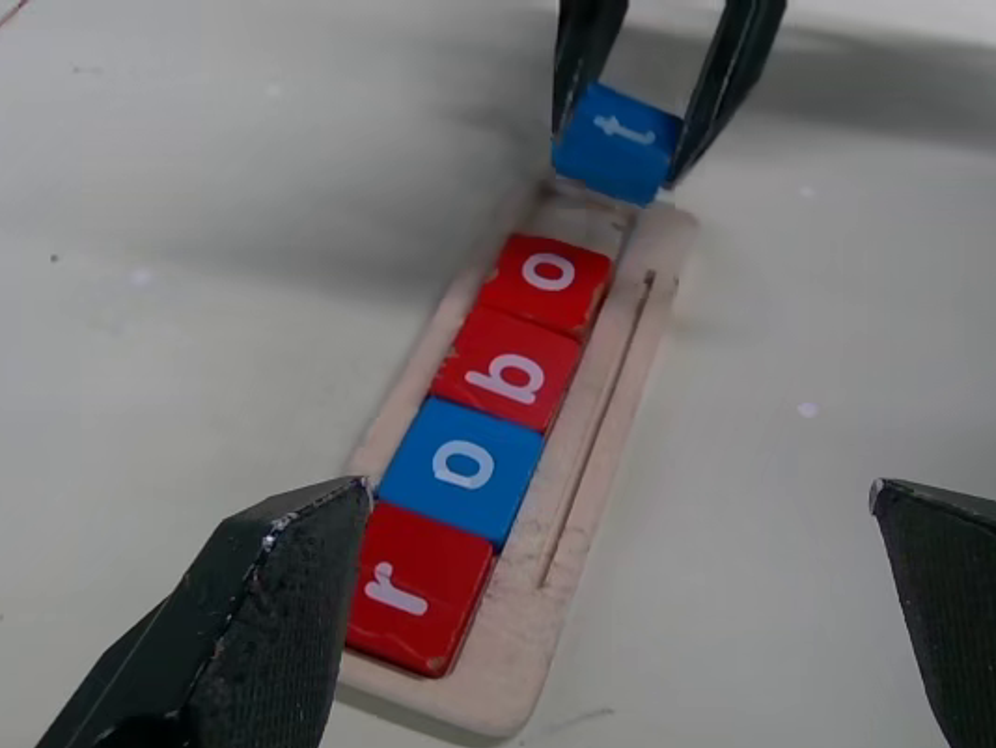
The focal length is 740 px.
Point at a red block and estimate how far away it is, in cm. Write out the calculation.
Location: (409, 584)
Edge pixels: (386, 661), (438, 523)
Apparent size = sqrt((438 - 386)^2 + (661 - 523)^2) = 147 px
Actual size ≈ 3.0 cm
Distance from the camera = focal length * actual size / apparent size = 740 * 3.0 / 147 = 15.1 cm
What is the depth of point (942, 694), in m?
0.084
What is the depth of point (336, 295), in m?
0.191
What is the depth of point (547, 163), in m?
0.228
